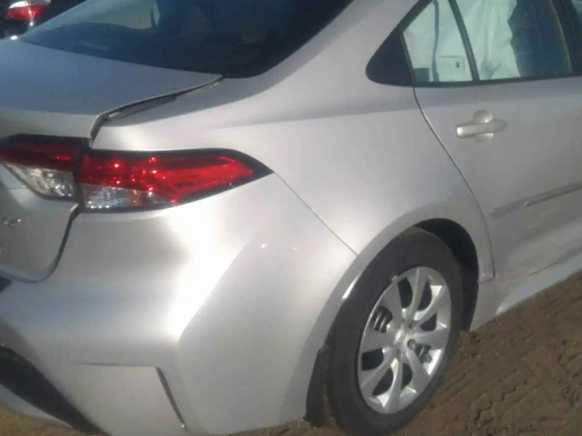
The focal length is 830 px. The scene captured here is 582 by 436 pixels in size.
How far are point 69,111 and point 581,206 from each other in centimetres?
222

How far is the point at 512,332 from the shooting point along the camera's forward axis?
3.67m

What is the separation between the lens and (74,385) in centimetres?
224

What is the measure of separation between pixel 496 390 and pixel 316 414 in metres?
0.92

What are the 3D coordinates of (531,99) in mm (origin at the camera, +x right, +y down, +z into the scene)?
(908, -449, 3096)

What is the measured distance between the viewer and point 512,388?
3223mm

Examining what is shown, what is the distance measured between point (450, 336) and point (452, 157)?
0.68m

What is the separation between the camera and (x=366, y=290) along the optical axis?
251 centimetres

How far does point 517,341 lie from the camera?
3.59m

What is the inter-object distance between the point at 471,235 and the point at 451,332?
1.21ft

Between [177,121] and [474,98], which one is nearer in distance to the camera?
[177,121]

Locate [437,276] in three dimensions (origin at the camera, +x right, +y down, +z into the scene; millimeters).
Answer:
(500, 200, 2834)

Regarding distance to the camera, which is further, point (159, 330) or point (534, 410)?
point (534, 410)

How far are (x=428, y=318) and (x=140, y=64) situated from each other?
4.22 feet

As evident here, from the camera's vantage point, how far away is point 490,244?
2993mm

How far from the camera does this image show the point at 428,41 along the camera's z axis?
9.48 ft

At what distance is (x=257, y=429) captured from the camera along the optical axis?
2.66 meters

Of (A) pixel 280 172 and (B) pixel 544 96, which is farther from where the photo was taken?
(B) pixel 544 96

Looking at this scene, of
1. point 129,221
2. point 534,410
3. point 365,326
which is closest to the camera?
point 129,221

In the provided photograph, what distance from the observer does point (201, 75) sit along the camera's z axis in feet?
8.00

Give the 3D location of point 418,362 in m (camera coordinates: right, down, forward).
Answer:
(0.44, 0.50, 2.88)

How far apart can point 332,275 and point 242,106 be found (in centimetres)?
54

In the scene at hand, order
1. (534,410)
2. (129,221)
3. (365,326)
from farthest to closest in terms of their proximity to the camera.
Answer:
1. (534,410)
2. (365,326)
3. (129,221)
